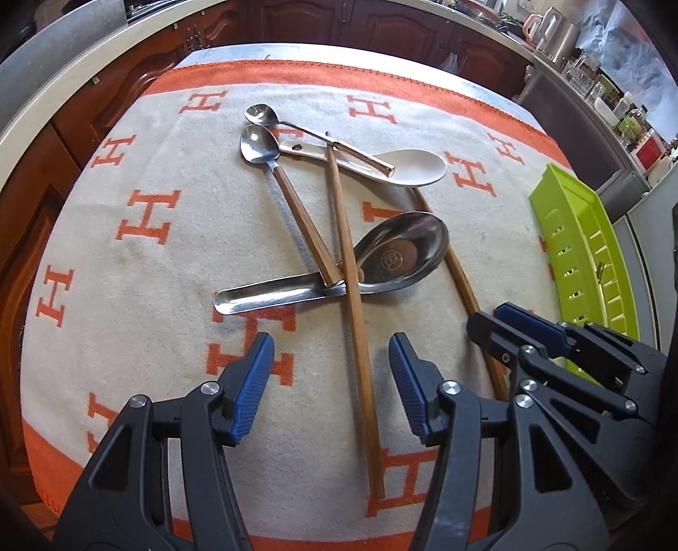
When you look at this picture and think about how far things are from the camera, which would you say is nearer, point [366, 278] or point [370, 173]? Format: JSON
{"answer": "point [366, 278]"}
Answer this for the image: point [394, 286] closer to the camera than point [377, 217]? Format: JSON
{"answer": true}
I need to know which of point [293, 229] and point [334, 388] is farther from the camera. Format: JSON
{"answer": "point [293, 229]"}
the camera and point [219, 282] less than 90 millimetres apart? Format: JSON
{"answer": false}
